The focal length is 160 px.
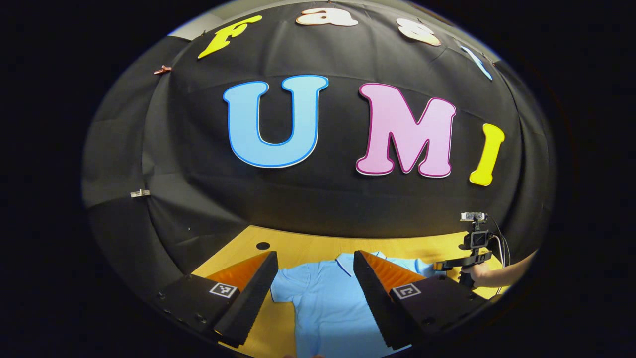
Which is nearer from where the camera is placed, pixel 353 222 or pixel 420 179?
pixel 420 179

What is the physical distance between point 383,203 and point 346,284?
12.37 inches

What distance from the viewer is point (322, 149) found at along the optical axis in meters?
0.439

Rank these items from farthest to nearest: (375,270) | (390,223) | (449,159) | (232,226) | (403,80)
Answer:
(232,226) → (390,223) → (449,159) → (403,80) → (375,270)

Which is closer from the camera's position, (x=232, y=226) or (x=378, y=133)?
(x=378, y=133)

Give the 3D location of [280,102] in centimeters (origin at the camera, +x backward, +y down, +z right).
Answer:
(-39.5, -26.2, -10.6)

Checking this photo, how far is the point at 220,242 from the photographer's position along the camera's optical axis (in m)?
0.580

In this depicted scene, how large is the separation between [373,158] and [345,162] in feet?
0.279

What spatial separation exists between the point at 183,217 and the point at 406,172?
2.896ft

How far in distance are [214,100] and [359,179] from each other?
585mm

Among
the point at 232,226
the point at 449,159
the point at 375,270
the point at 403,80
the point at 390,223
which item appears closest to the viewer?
the point at 375,270

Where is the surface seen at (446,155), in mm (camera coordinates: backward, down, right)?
(-388, -101, 426)

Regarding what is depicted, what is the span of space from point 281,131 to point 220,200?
1.316 ft

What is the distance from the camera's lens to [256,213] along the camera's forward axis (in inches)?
22.95

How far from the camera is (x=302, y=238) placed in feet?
1.940

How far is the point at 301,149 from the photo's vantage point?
1.439 feet

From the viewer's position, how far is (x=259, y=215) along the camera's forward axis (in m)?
0.591

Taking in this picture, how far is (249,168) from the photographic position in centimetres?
48.5

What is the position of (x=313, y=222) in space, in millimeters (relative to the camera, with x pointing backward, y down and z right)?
(-572, 164, -15)

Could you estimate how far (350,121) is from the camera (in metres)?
0.399

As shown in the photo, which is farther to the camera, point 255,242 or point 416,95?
point 255,242

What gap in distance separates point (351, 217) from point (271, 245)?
31.3 cm

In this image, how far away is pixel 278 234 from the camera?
607mm
